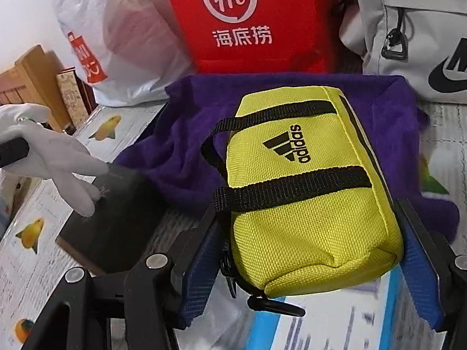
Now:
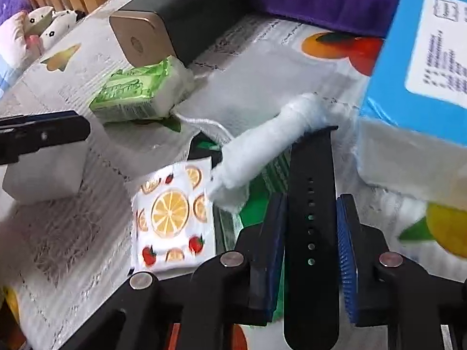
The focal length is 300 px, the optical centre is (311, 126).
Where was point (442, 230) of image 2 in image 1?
out of view
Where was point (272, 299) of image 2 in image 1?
on the gripper
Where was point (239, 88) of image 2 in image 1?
hidden
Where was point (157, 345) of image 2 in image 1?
on the gripper
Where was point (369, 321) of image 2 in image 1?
on the gripper
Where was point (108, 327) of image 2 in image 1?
on the gripper
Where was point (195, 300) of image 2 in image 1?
on the gripper
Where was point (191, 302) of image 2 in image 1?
on the gripper
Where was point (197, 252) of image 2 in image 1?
out of view
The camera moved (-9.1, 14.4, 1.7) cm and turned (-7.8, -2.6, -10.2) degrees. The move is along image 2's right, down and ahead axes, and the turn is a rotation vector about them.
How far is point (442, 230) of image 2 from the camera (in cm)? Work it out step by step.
Same point in image 1: out of view, so can't triangulate
Depth by eye ≈ 14.0 cm
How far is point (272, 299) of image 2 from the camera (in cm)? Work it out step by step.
Same point in image 1: it moves with the camera, so can't triangulate
Depth by eye ≈ 7.0 cm
